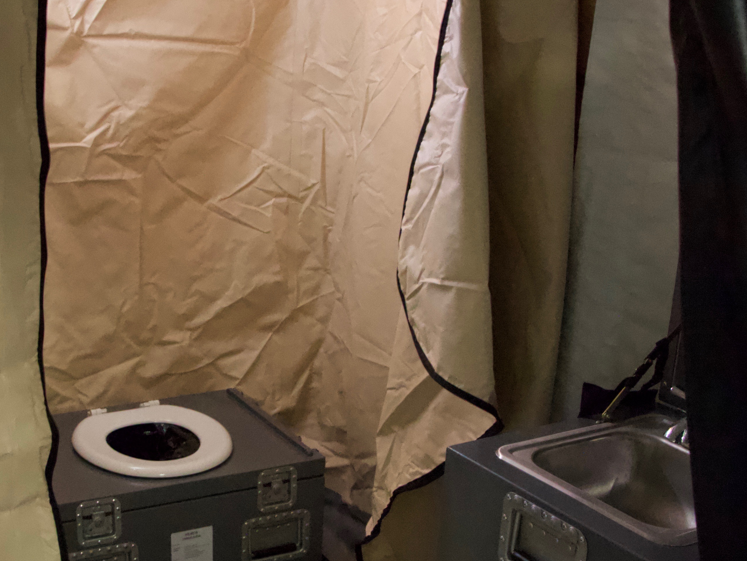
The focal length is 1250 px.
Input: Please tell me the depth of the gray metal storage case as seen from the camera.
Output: Approximately 8.4 ft.
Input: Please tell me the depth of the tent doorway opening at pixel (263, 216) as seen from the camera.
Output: Approximately 9.9 ft.
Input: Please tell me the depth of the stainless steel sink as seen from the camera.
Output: Approximately 7.0 ft.
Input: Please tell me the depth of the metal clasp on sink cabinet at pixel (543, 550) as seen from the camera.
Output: Approximately 6.2 ft.
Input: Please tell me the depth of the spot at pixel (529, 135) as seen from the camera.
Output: Approximately 7.5 ft.
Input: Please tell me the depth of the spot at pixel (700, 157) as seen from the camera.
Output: Approximately 4.2 ft.
